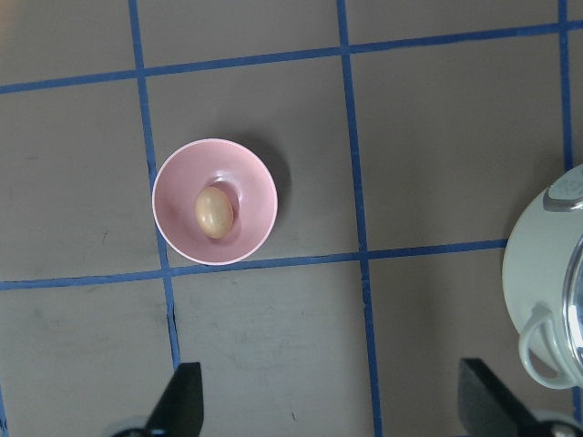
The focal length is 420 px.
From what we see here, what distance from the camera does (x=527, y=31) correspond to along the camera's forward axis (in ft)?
1.544

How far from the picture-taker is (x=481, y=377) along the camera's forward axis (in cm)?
13.0

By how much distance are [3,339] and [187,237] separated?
0.290m

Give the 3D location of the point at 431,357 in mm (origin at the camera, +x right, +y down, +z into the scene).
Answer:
(165, 170, 511)

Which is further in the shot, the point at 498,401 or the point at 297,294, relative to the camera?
the point at 297,294

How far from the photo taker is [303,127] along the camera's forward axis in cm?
49.3

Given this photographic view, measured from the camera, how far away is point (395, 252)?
501mm

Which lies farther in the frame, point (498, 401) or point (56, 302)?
point (56, 302)

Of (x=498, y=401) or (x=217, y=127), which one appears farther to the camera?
(x=217, y=127)

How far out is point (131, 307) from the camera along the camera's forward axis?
52.4 centimetres

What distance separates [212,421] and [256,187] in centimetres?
30.3

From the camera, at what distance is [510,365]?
1.663 ft

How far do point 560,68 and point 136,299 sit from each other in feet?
1.862

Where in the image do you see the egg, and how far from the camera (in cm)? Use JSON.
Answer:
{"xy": [214, 212], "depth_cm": 47.1}

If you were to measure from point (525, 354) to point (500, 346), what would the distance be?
126mm

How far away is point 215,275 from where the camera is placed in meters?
0.515

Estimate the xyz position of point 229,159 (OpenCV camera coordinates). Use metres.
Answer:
(-0.075, -0.066, 0.476)

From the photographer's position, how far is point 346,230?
1.646ft

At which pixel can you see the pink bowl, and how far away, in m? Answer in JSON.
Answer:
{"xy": [255, 174], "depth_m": 0.472}
